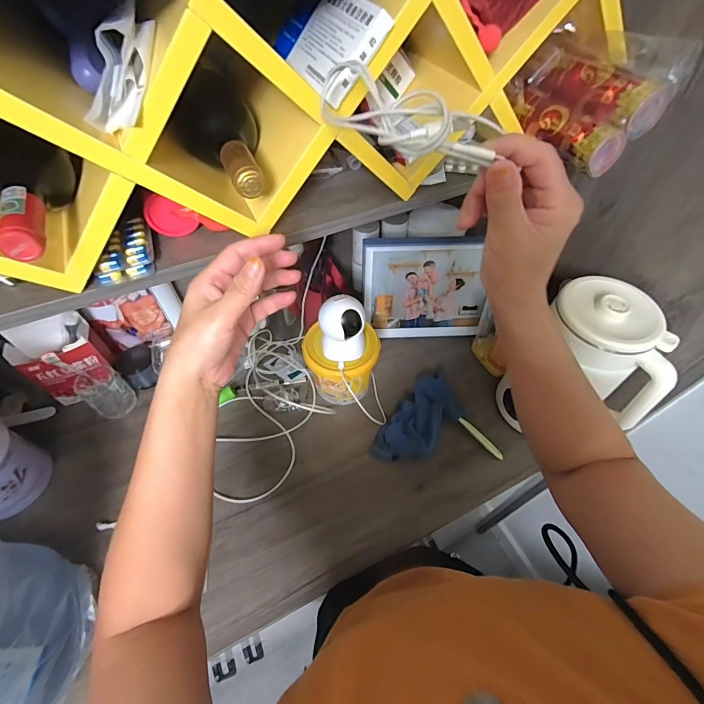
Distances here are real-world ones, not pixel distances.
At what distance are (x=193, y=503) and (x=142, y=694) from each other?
0.115 metres

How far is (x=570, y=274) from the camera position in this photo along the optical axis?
0.623 metres

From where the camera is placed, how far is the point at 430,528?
1.926 feet

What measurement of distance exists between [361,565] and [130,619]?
1.175 feet

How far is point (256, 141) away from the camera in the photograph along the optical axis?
1.334ft

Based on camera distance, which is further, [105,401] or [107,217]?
[105,401]

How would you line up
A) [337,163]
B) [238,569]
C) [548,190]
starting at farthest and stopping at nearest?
[238,569] > [337,163] > [548,190]

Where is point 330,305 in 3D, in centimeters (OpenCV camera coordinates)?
(-3.4, -7.0, 56.2)

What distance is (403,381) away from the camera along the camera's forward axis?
759mm

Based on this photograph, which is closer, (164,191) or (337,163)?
(164,191)

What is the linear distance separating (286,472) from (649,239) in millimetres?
645

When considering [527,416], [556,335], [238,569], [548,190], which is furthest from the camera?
[238,569]

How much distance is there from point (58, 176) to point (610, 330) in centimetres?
64.0

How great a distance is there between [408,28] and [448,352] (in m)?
0.571

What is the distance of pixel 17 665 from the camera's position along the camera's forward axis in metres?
0.398

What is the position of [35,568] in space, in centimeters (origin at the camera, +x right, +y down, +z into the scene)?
(-39.6, 27.1, 46.1)

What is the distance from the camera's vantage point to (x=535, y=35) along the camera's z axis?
14.73 inches

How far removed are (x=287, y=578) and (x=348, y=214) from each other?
20.46 inches

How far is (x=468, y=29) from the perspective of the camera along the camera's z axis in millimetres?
338

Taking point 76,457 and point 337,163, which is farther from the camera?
point 76,457

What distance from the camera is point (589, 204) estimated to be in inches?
21.75

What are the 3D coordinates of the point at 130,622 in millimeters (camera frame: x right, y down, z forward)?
(-168, 204, 278)

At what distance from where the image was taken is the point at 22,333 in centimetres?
62.2
